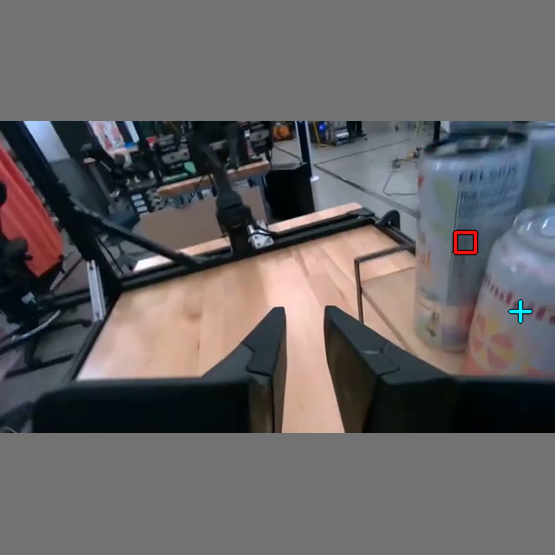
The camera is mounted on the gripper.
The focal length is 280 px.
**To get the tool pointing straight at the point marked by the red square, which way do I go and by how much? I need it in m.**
right 0.106 m, up 0.015 m

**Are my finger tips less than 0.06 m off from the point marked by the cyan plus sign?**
no

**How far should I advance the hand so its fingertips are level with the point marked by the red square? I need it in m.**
0.075 m

